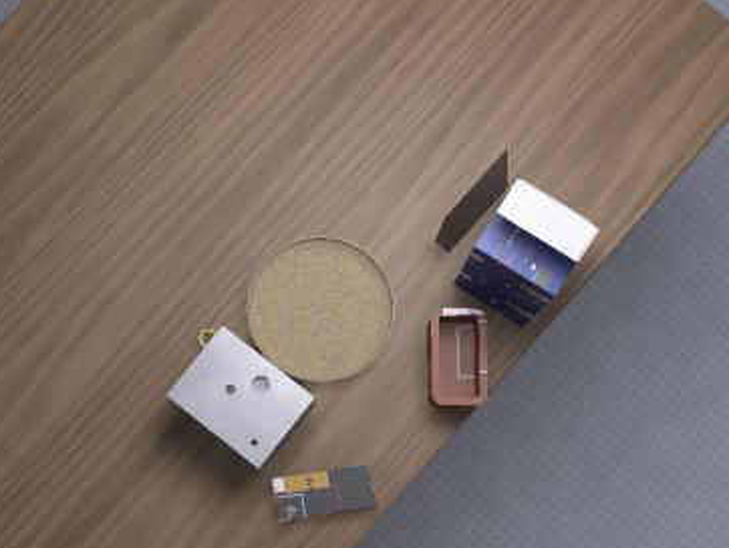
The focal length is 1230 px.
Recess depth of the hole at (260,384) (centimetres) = 1.0
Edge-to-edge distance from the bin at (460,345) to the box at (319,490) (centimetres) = 7.6
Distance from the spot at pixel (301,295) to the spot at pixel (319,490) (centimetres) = 17.4
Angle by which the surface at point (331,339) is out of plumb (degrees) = 90
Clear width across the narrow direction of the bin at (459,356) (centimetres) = 3.4
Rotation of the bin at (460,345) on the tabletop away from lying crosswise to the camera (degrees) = 90
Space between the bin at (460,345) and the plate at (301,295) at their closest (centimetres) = 3.0
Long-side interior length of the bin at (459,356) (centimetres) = 7.0
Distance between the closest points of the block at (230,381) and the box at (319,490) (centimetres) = 1.0
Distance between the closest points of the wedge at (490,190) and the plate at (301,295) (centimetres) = 5.5
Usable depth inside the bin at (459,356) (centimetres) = 3.3
